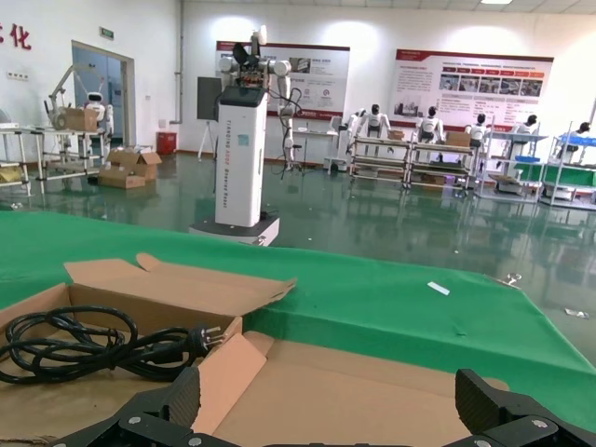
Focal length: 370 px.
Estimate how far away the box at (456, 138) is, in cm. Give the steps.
True size ≈ 34.4 cm
Opposite edges: (446, 137), (469, 140)
Apparent size = √((469 - 446)² + (140 - 137)²) = 23 px
Depth = focal length · true size / apparent size = 370 · 34.4 / 23 = 553.4 cm
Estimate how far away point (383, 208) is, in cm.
458.0
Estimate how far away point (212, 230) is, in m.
2.521
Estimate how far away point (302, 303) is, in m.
0.572
